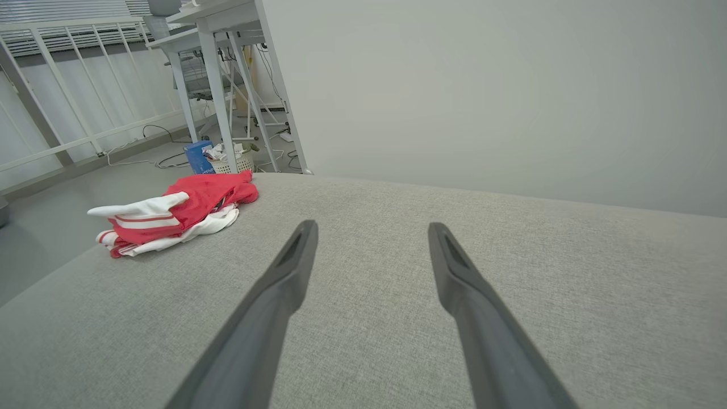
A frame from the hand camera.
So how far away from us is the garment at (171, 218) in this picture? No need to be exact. Approximately 14 inches
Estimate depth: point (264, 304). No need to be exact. Approximately 3 inches
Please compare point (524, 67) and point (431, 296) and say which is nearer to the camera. Point (431, 296)
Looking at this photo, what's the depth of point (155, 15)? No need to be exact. Approximately 88 inches
